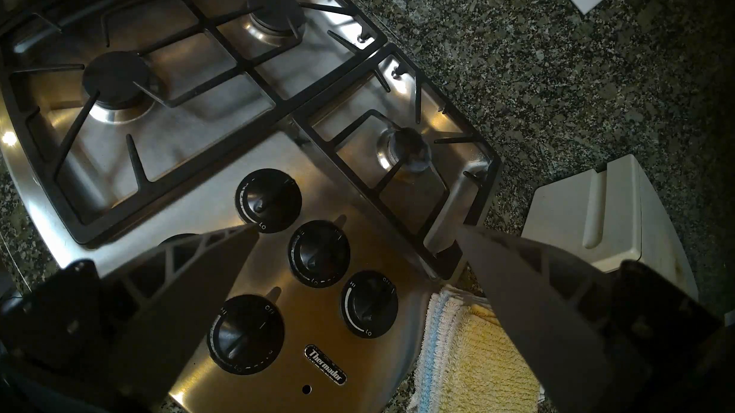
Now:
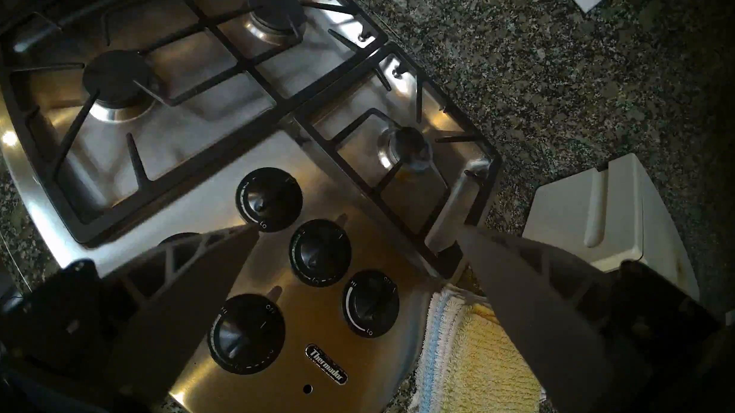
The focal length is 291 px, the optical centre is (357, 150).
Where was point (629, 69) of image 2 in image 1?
[628, 71]
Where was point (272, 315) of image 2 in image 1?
[271, 315]
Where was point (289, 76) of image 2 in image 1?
[288, 77]
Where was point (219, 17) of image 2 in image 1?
[219, 19]
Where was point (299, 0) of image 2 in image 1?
[299, 1]
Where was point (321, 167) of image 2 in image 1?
[320, 168]
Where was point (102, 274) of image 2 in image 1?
[102, 274]
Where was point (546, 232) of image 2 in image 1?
[545, 232]
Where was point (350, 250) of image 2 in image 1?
[349, 251]
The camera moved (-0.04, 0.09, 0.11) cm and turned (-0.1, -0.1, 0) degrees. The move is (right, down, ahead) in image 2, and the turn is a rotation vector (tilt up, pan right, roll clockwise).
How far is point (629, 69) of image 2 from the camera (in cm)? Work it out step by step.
In image 1: (628, 71)
Lens distortion: too large to triangulate
Estimated depth ≈ 33.2 cm
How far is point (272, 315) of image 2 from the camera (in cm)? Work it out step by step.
In image 1: (271, 315)
Lens distortion: too large to triangulate
Estimated depth ≈ 25.1 cm
